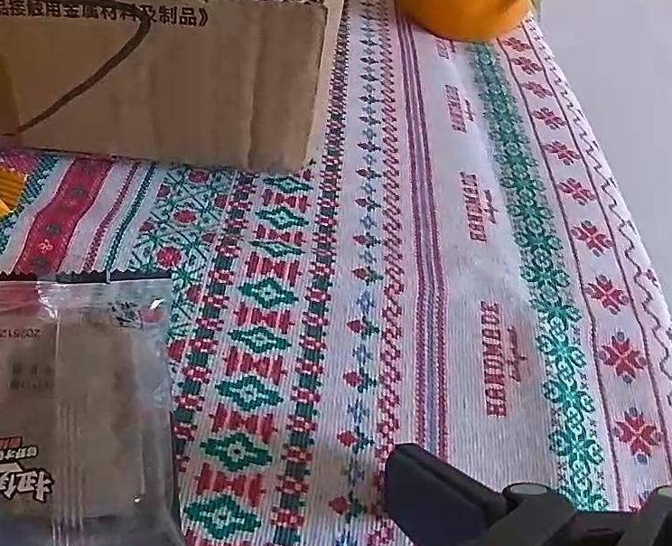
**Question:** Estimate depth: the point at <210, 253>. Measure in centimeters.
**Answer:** 19.4

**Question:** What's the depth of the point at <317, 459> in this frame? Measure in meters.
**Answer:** 0.157

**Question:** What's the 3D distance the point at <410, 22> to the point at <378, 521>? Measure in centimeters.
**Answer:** 28.9

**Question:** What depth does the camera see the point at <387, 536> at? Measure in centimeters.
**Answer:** 14.5

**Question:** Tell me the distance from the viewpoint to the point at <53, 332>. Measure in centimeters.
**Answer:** 15.1

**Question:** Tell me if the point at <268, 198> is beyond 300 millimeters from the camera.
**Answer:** no

